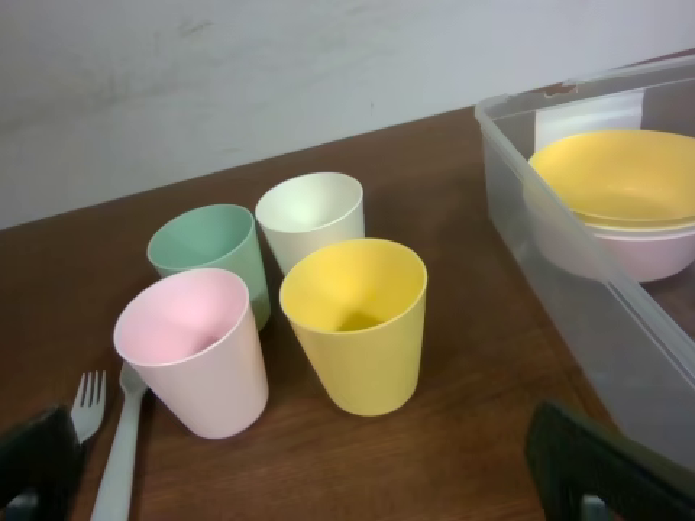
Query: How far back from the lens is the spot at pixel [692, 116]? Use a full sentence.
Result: The spot at pixel [692, 116] lies at roughly 37.4 centimeters from the camera.
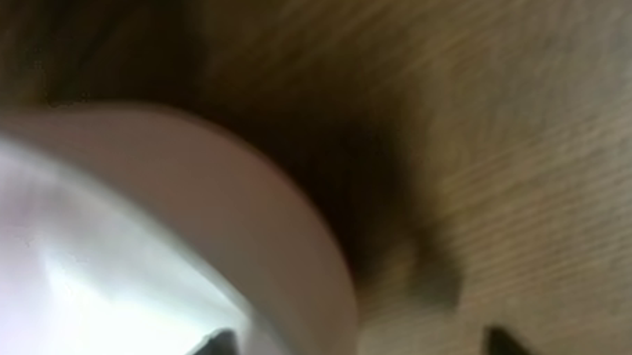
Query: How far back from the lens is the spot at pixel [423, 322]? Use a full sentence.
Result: The spot at pixel [423, 322] lies at roughly 11.4 centimeters from the camera.
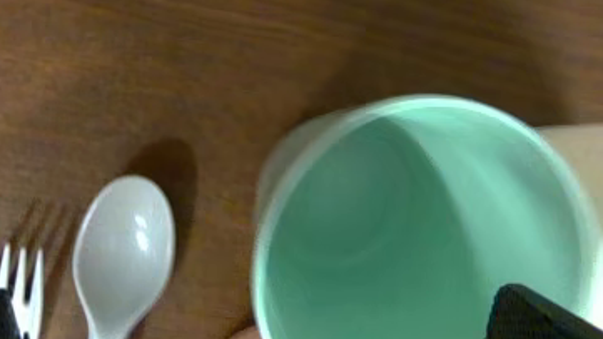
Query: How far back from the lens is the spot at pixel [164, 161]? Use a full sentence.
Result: The spot at pixel [164, 161] lies at roughly 19.4 centimeters from the camera.
